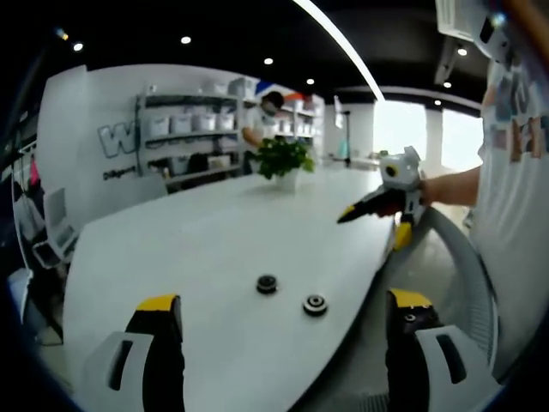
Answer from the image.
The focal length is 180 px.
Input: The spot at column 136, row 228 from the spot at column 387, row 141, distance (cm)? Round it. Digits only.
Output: 541
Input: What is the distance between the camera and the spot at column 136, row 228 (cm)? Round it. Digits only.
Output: 58
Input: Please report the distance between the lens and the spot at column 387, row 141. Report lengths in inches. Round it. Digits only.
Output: 163
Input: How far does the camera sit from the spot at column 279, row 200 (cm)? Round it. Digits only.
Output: 87
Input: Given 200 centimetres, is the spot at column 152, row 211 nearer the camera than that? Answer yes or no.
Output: yes
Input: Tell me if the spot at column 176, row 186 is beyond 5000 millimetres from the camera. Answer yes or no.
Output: no
